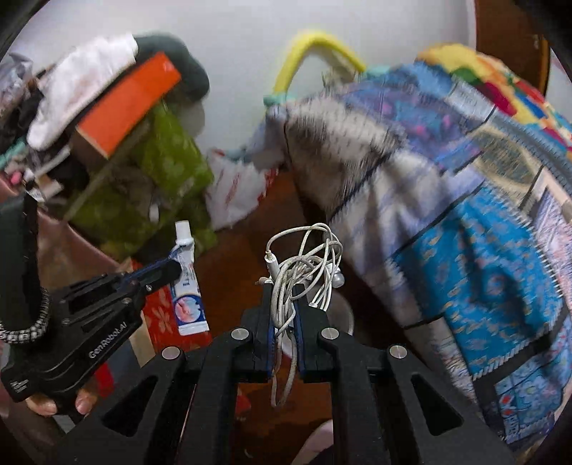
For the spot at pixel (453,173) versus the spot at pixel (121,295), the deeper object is the spot at pixel (453,173).
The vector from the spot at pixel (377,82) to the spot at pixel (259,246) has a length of 26.9 inches.
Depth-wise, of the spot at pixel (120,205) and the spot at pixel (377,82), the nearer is the spot at pixel (377,82).
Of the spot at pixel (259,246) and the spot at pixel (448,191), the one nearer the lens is the spot at pixel (448,191).
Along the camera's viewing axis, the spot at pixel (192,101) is 28.4 inches out.
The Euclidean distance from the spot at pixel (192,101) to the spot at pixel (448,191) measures 35.6 inches.
